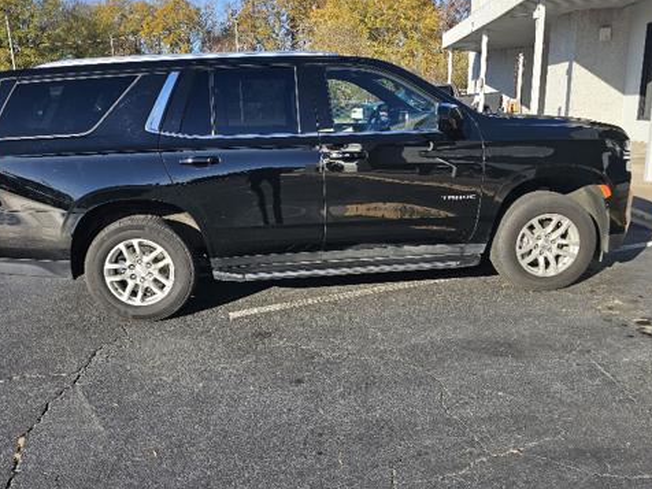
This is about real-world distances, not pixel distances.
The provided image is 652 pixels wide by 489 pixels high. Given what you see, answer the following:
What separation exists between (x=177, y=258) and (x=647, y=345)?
3.35 metres

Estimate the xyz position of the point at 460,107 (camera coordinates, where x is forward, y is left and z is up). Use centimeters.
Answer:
(479, -105, 107)

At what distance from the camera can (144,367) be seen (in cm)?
392

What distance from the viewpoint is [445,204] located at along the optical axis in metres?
4.83

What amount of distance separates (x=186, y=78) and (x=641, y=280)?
4215mm

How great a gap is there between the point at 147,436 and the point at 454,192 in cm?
293

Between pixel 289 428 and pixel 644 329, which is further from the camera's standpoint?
pixel 644 329

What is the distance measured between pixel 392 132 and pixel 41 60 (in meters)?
52.5

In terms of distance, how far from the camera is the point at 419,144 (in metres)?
4.73

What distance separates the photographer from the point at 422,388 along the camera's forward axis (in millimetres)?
3564

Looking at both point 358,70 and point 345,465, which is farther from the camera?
point 358,70

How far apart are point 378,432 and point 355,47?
35189mm

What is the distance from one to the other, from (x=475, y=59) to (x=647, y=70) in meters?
18.2

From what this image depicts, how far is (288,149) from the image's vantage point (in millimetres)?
4566

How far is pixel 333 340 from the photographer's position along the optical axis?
4.26 meters

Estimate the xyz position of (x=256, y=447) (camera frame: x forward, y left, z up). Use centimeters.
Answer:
(302, 35, -101)

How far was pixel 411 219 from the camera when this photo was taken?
15.8 feet

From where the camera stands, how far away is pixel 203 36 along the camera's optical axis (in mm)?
73906

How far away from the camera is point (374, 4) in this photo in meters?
37.0

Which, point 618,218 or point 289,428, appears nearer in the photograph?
point 289,428

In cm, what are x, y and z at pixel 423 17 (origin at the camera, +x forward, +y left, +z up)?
(3715, -592, 1377)

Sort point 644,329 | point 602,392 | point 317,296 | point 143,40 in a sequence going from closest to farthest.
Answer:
point 602,392, point 644,329, point 317,296, point 143,40

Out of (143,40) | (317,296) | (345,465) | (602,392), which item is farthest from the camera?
(143,40)
